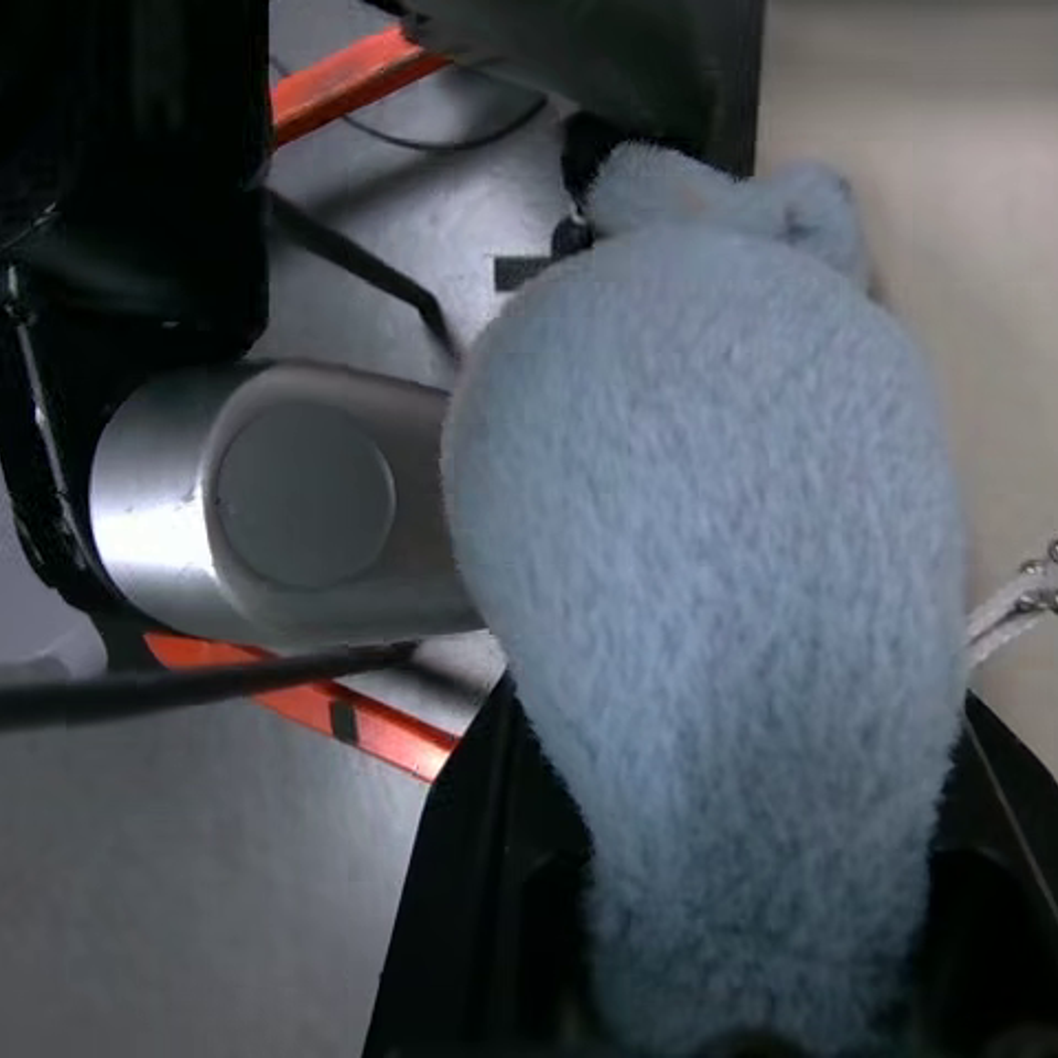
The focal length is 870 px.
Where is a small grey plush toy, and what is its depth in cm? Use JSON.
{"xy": [706, 519], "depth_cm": 6.1}
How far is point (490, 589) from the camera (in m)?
0.066
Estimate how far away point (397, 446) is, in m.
0.277
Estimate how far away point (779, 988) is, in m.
0.060
